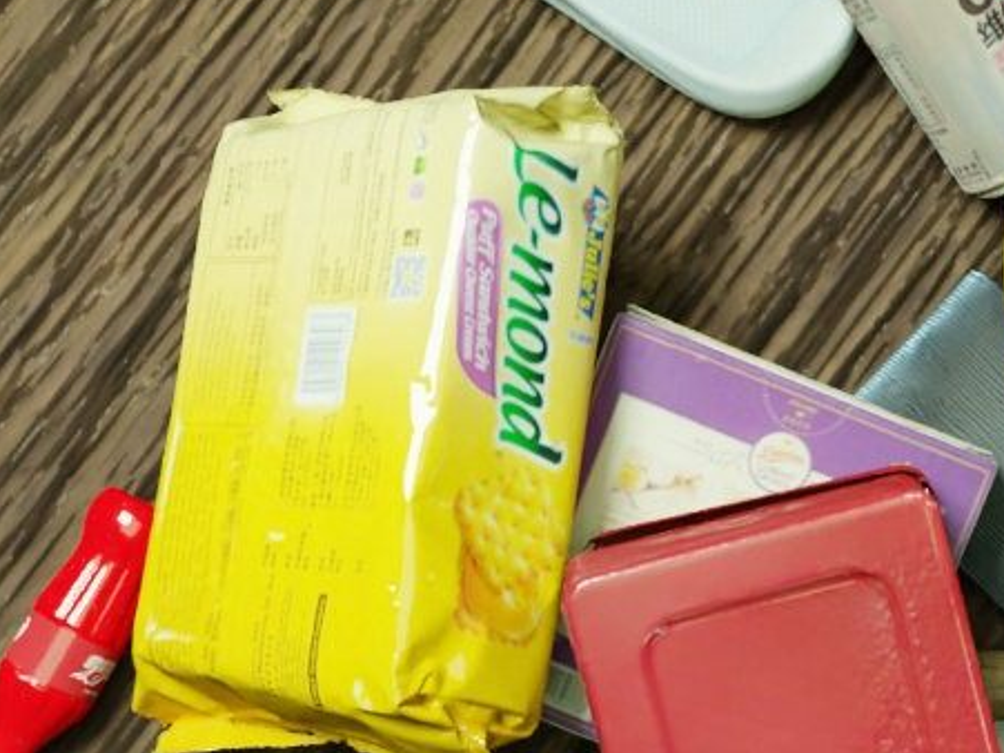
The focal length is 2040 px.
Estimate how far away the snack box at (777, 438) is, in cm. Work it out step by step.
Edges: (743, 351), (584, 738)
Physical size ≈ 14.8 cm
Size in pixels = √((743 − 584)² + (738 − 351)²) = 418 px
Depth = focal length × physical size ÷ size in pixels = 2040 × 14.8 ÷ 418 = 72.2 cm
